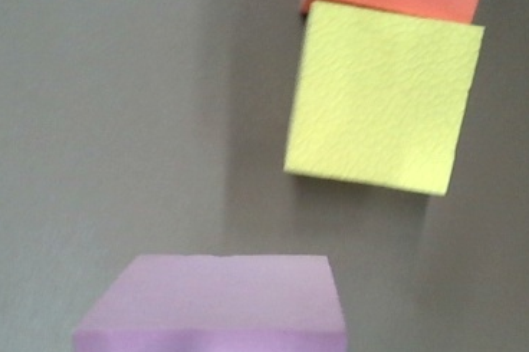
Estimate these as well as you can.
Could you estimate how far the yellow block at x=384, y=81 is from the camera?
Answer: approx. 19.5 centimetres
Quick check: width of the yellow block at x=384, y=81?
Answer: approx. 6.0 centimetres
